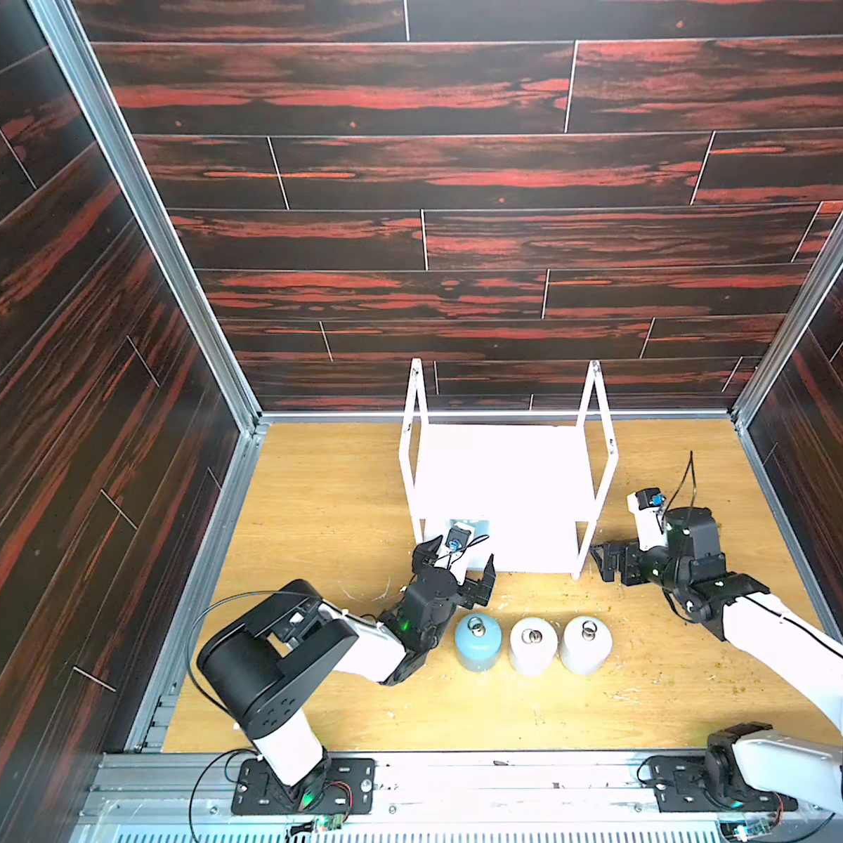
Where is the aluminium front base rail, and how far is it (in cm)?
(116, 797), 74.3 cm
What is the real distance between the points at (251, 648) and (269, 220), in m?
0.734
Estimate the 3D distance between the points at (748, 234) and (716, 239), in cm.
5.2
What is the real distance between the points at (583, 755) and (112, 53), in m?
1.219
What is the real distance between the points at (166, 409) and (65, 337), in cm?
24.3
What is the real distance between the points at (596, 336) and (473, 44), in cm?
55.2
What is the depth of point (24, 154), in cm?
64.2
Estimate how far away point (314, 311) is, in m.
1.026
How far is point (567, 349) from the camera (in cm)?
109.9
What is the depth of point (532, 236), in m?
0.903
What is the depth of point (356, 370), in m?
1.155
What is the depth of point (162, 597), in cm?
93.0
